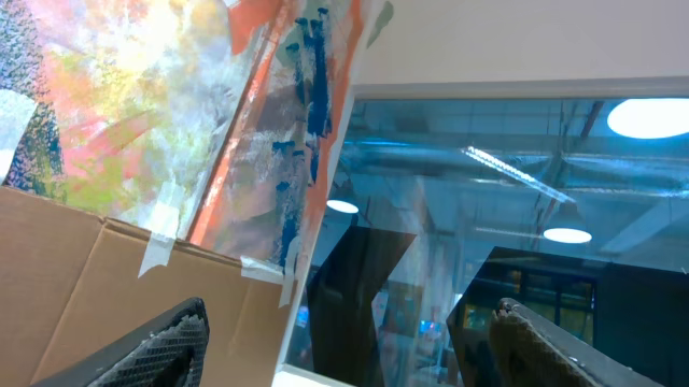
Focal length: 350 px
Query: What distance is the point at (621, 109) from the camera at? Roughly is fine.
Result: about 0.94 meters
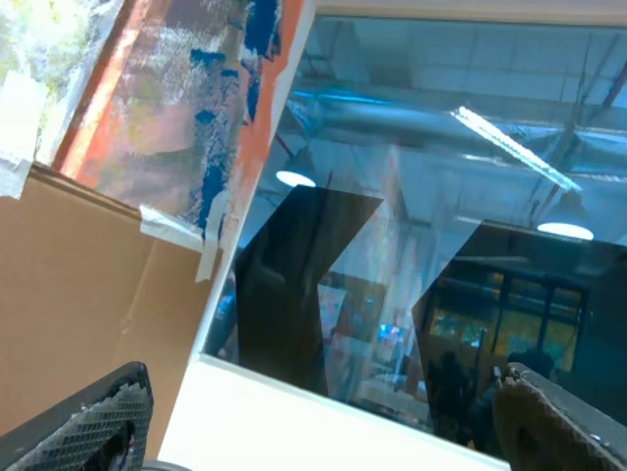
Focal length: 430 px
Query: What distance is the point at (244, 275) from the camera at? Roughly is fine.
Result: about 0.94 meters
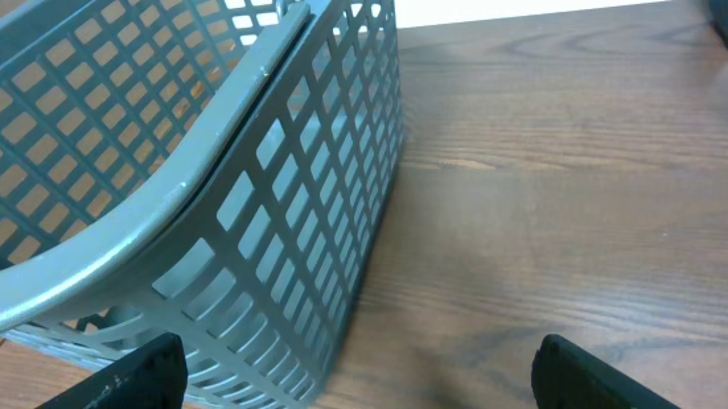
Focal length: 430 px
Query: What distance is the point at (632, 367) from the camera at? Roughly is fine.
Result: about 0.32 meters
